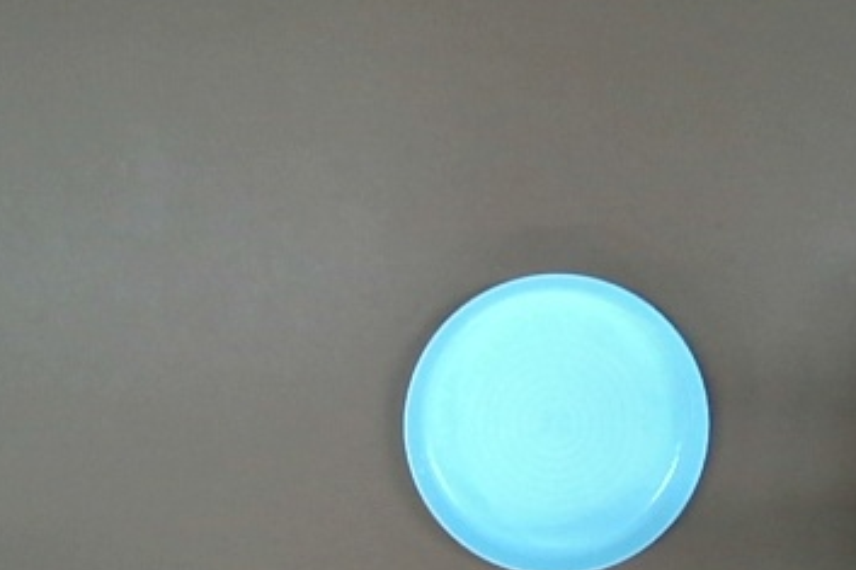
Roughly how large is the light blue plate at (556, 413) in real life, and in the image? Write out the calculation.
True span ≈ 18.6 cm
Edges: (449, 532), (664, 318)
Span in the image = √((664 − 449)² + (532 − 318)²) = 303 px
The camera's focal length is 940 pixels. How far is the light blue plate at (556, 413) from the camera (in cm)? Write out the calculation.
Depth = focal length × true span ÷ span in the image = 940 × 18.6 ÷ 303 = 57.7 cm
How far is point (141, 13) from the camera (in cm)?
57.0
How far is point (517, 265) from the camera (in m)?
0.583
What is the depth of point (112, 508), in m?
0.604
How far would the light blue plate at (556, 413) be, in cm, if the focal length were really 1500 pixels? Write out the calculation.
Depth = focal length × true span ÷ span in the image = 1500 × 18.6 ÷ 303 = 92.1 cm
